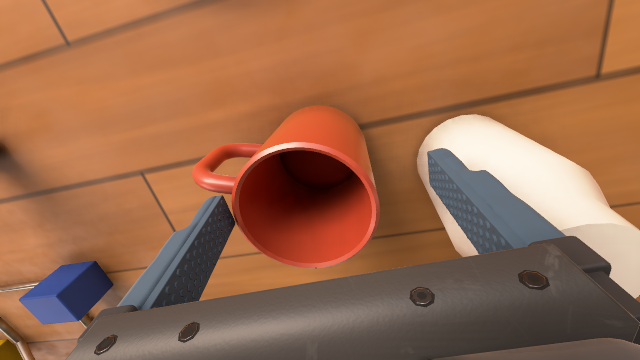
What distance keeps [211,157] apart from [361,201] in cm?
10.3

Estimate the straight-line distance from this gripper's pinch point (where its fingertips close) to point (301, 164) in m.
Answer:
0.087

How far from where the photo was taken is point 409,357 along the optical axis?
0.047 m

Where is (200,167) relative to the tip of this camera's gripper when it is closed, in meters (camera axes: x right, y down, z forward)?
(-0.075, -0.013, 0.017)

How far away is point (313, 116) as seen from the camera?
180 millimetres

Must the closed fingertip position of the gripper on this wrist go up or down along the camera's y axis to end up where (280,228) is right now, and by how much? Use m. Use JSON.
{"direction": "down", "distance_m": 0.027}

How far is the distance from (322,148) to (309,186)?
0.378 feet

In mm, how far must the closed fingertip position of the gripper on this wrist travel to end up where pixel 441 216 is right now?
74

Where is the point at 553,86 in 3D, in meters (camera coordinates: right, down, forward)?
(0.165, -0.066, 0.197)

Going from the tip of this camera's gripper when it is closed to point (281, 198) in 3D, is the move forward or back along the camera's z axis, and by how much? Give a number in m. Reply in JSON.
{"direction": "forward", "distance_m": 0.058}

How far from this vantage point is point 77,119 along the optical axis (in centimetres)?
24.2

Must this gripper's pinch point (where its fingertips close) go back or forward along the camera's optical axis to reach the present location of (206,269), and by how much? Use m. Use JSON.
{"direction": "back", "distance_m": 0.028}

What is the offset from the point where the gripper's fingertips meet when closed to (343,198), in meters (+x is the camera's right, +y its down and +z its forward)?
(0.016, 0.009, 0.065)

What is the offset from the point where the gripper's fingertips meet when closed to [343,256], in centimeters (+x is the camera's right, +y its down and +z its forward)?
(1.1, 3.9, 0.9)

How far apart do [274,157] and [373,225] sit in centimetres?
10.5

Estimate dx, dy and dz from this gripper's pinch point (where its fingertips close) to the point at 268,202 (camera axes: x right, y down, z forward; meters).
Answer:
(-0.038, 0.010, 0.040)

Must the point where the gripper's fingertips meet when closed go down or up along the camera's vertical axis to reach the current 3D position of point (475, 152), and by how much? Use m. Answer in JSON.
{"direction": "up", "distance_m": 0.020}

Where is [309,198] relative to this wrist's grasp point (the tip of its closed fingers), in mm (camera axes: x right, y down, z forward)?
(-11, 10, 77)

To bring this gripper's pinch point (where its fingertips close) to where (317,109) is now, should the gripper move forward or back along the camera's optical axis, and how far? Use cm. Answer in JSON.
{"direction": "forward", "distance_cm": 4.7}

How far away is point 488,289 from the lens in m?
0.053
